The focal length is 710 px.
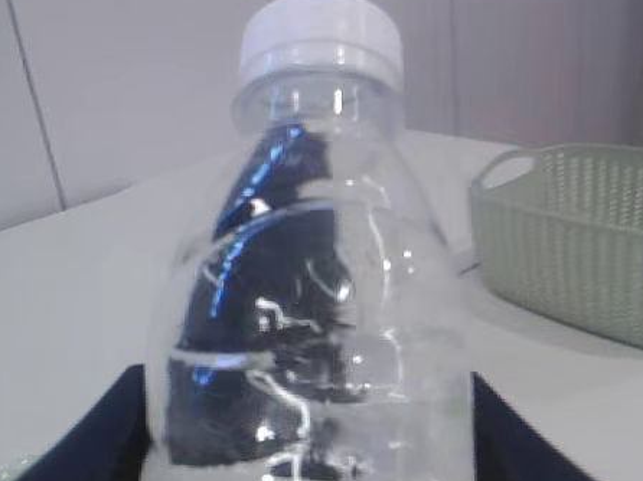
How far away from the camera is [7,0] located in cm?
87.8

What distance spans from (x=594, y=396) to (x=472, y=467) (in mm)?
409

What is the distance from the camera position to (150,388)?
10.3 cm

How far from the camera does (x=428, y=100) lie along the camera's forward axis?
4.479 feet

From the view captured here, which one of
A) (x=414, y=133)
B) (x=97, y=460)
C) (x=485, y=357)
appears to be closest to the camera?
(x=97, y=460)

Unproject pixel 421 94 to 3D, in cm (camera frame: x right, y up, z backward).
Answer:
(18.9, 27.6, -134.8)

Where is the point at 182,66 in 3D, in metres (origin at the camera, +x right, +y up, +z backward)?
(-0.206, 0.258, -1.042)

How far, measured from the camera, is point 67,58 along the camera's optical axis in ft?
3.082

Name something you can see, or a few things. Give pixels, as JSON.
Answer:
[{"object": "bottle", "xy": [310, 329]}]

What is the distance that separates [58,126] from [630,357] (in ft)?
2.513

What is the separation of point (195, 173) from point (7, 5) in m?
0.338

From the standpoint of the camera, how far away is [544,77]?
1.553 m

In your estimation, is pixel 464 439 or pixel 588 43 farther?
pixel 588 43

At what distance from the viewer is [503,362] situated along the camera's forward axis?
51.6cm

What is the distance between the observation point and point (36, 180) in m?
0.956

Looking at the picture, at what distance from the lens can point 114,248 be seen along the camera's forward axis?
83.0 cm

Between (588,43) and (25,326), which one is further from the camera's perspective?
(588,43)

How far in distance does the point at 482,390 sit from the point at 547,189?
569 millimetres
